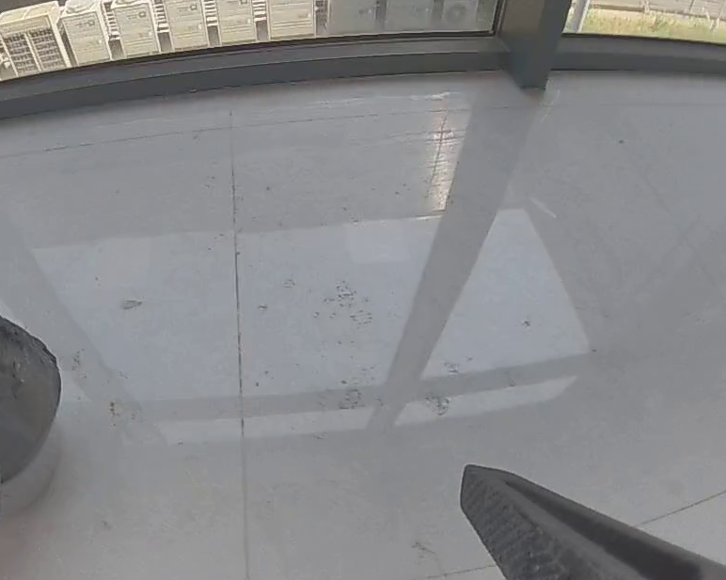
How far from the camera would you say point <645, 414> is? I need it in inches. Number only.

24.3

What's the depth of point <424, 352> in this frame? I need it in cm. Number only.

65.4

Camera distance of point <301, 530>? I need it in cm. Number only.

52.3

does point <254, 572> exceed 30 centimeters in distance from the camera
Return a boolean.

true

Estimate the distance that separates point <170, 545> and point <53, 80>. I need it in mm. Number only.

951

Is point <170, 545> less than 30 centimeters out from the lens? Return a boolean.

false

